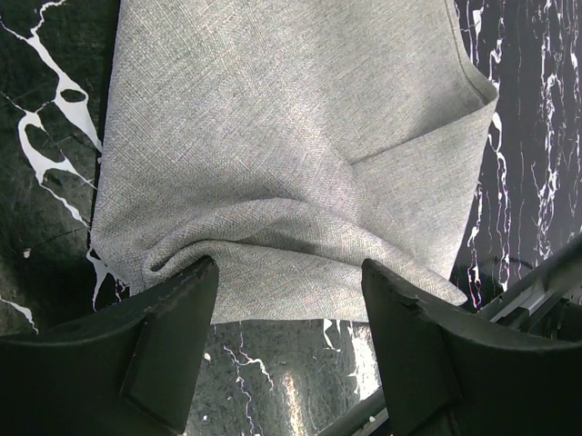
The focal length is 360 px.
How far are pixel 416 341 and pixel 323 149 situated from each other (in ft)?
0.39

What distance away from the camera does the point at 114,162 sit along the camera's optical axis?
13.1 centimetres

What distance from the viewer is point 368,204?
0.21 m

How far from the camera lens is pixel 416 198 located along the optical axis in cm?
22.6

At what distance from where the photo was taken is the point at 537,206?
0.40m

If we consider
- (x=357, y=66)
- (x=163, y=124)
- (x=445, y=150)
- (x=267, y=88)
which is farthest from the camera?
(x=445, y=150)

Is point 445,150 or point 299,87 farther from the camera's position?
point 445,150

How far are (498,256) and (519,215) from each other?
2.30 inches

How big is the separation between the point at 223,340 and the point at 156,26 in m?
0.14

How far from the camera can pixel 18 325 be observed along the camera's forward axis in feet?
0.40

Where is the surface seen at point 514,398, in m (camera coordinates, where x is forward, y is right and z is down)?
(0.052, 0.033, 0.026)

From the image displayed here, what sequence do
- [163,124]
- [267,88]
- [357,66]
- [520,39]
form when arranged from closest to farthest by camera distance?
[163,124] < [267,88] < [357,66] < [520,39]

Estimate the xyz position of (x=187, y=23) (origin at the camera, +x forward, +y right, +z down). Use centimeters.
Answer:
(14.0, -4.2, -7.9)

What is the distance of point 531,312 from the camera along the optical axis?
0.41 m

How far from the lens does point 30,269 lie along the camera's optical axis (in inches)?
4.77

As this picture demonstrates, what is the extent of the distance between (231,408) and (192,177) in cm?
11.5

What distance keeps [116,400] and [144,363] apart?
1.1cm

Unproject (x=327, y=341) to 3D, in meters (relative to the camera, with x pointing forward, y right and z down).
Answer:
(0.212, 0.021, 0.072)

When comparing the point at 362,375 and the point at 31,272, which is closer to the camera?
the point at 31,272

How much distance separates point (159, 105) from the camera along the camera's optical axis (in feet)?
0.46

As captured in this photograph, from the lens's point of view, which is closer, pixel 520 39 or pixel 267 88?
pixel 267 88

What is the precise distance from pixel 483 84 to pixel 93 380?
0.932ft

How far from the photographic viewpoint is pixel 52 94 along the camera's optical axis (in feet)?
0.40
